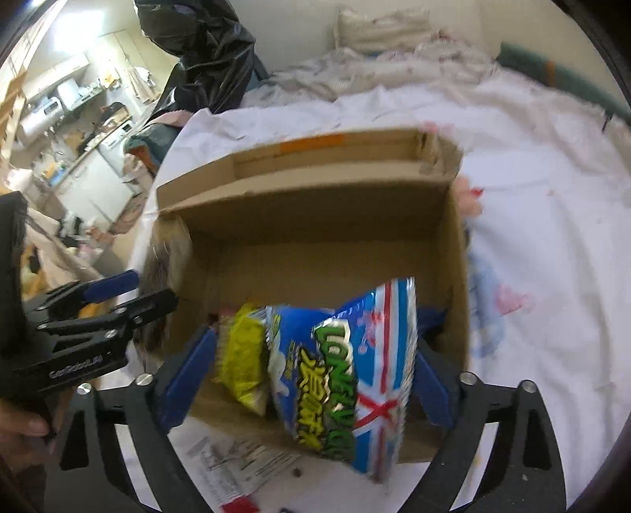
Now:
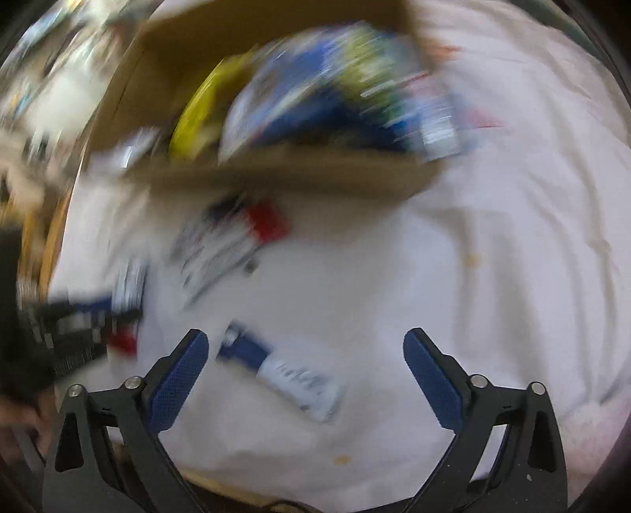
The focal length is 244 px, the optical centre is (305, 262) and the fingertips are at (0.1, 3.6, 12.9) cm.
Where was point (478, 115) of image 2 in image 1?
[502, 296]
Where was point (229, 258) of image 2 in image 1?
[280, 464]
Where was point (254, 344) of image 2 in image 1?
out of view
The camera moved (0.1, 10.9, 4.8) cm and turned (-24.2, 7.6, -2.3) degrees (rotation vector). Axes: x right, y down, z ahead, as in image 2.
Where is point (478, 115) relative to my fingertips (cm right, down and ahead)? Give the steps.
In image 1: (502, 296)
Lens distortion: too large to triangulate
Depth by eye ≈ 17.1 cm
Right of the camera ≈ 18.1 cm
Down from the camera ≈ -15.5 cm
Offset = (right, down, depth) - fingertips = (18.1, -15.5, 17.1) - (0.1, 3.6, 12.9) = (18.0, -19.1, 4.2) cm
Would the fingertips close on that exact spot? no
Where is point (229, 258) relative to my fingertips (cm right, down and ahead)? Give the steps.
In image 1: (280, 464)
Lens distortion: too large to triangulate
Depth by eye ≈ 17.9 cm
Right of the camera ≈ -5.8 cm
Down from the camera ≈ -0.3 cm
Offset = (right, down, depth) - fingertips = (-5.8, -0.3, 17.9) - (0.1, 3.6, 12.9) = (-5.9, -3.9, 5.0) cm
Would the fingertips close on that exact spot? no
